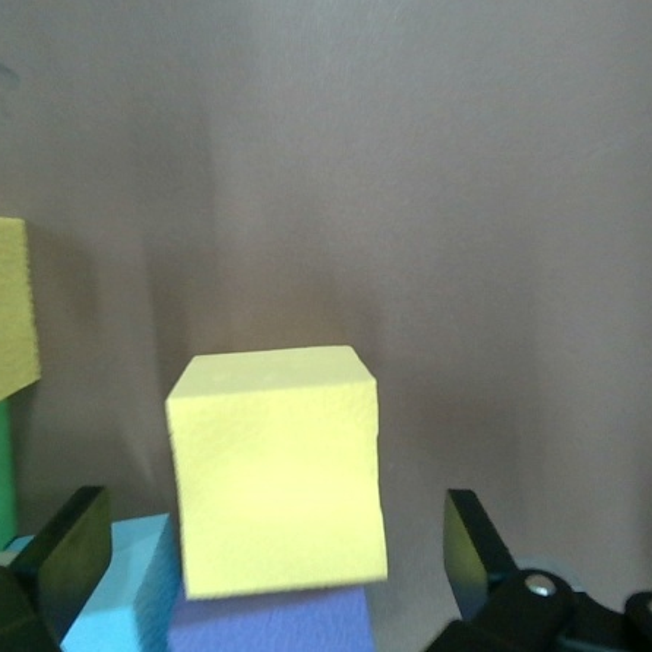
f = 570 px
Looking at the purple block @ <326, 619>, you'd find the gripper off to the left in this shot.
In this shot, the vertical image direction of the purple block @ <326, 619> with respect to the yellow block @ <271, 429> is down.
